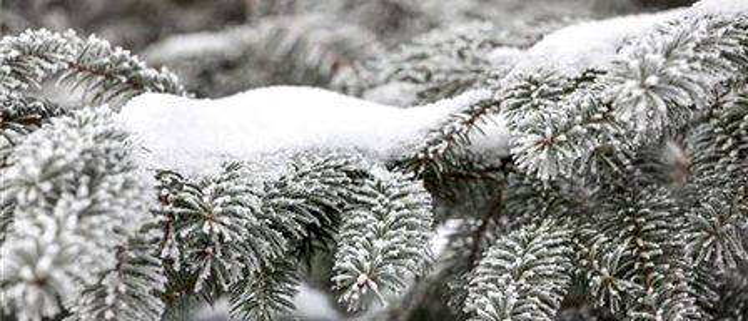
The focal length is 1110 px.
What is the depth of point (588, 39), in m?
1.006
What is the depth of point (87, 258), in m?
0.707
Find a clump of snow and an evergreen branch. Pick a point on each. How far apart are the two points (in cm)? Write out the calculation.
Clump of snow: pixel (279, 127), depth ≈ 94.7 cm
Evergreen branch: pixel (383, 238), depth ≈ 83.9 cm
Difference in the image plane ≈ 12.3 cm
Depth difference = 94.7 - 83.9 = 10.8 cm
Straight-line distance = √(difference in the image plane² + depth difference²) = √(12.3² + 10.8²) = 16.4 cm
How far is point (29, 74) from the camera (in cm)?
87.0
